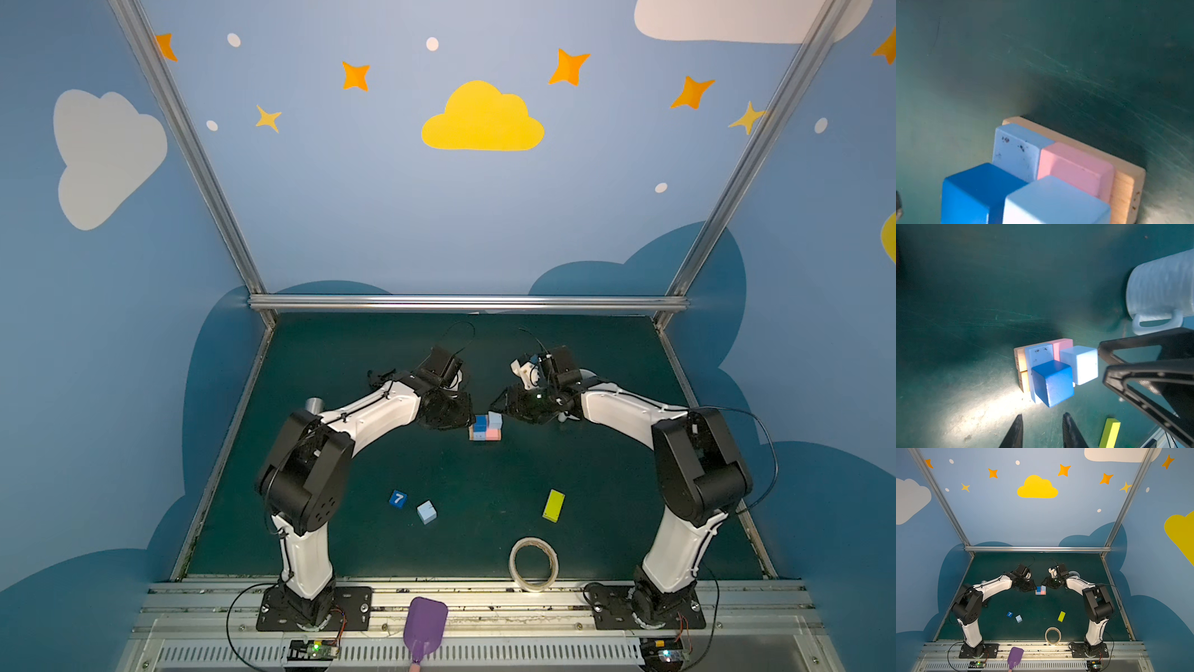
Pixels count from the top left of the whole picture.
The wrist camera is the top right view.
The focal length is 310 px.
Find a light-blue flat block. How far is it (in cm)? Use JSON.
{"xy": [1017, 150], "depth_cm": 14.8}
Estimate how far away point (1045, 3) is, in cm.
16.8
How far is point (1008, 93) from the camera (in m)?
0.19
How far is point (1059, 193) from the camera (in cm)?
12.2
